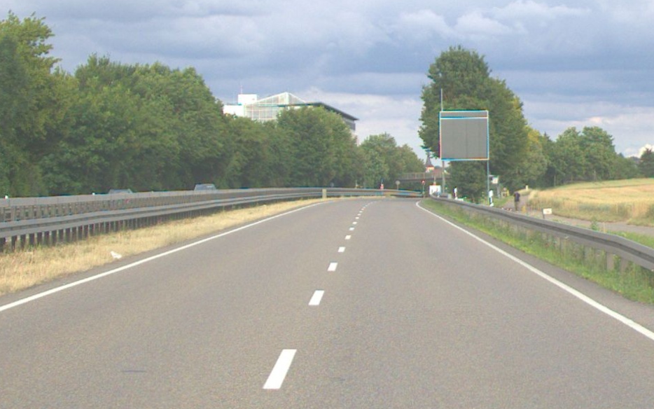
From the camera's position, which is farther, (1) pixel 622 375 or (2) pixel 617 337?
(2) pixel 617 337

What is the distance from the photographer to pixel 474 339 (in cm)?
2327

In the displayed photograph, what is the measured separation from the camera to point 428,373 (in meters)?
19.2

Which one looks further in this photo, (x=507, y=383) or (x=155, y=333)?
(x=155, y=333)

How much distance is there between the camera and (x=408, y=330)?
24502mm

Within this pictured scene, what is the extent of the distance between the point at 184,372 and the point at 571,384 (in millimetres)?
3183

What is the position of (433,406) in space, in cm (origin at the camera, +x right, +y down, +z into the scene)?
(73, 138, 1649)

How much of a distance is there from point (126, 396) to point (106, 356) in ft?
12.4

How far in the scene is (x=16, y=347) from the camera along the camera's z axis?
21.8 m

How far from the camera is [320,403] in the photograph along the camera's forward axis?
16.8m

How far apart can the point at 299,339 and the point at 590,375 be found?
14.8 feet

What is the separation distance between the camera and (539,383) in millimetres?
18360

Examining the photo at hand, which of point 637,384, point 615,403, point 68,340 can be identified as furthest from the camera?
point 68,340

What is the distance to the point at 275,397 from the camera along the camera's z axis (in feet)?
56.3

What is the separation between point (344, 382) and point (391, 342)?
4.39 metres

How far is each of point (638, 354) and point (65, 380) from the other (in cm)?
560

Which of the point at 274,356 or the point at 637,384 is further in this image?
the point at 274,356

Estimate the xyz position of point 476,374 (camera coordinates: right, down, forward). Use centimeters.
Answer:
(119, 135, 1916)

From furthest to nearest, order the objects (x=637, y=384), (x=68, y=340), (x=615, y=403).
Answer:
(x=68, y=340) → (x=637, y=384) → (x=615, y=403)

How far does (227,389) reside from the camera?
1773 centimetres

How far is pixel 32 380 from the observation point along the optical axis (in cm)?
1846

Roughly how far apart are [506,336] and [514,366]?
389cm

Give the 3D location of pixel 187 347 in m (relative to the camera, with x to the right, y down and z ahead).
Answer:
(-1.27, 1.29, 21.90)
